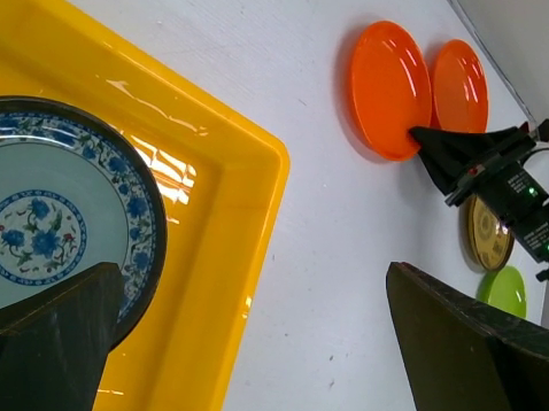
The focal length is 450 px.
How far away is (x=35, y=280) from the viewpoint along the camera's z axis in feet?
0.808

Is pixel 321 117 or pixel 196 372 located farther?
pixel 321 117

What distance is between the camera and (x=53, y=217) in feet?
0.829

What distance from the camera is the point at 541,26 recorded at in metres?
0.654

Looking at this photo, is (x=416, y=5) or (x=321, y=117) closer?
(x=321, y=117)

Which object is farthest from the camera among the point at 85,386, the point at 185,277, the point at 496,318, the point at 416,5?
the point at 416,5

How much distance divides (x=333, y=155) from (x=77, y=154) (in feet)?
0.850

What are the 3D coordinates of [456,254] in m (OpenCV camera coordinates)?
(0.250, 0.067, 0.615)

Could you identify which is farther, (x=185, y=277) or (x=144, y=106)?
(x=185, y=277)

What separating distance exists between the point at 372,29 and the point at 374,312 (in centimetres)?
30.3

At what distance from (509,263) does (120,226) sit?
661mm

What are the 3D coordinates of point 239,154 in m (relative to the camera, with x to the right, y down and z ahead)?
(-0.026, -0.037, 0.332)

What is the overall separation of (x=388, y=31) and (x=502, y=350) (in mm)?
475

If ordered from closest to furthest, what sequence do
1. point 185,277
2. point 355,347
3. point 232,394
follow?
point 185,277 < point 232,394 < point 355,347

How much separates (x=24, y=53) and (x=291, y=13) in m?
0.241

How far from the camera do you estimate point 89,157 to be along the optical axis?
0.860 ft

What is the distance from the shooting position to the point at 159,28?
32.8 cm

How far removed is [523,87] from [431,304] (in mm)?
796

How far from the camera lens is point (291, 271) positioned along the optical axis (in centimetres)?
41.0

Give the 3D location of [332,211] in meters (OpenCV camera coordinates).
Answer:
(0.058, 0.007, 0.448)

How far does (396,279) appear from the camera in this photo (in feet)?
0.469

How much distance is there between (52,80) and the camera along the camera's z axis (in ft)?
0.900

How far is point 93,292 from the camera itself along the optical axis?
0.416 ft
